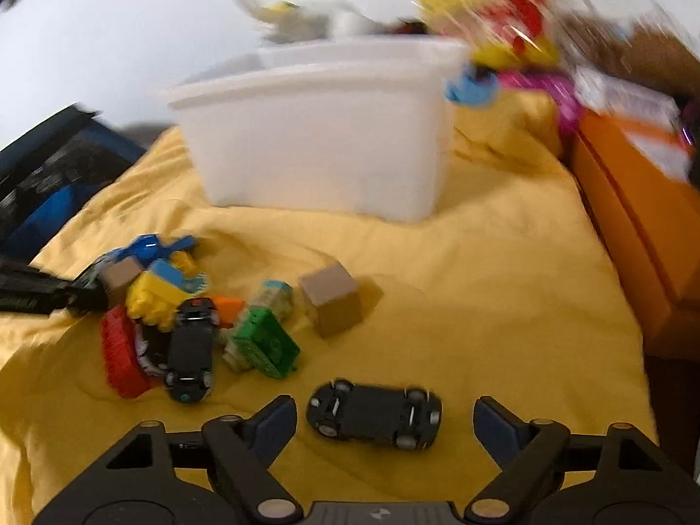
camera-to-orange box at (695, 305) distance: 16 cm.
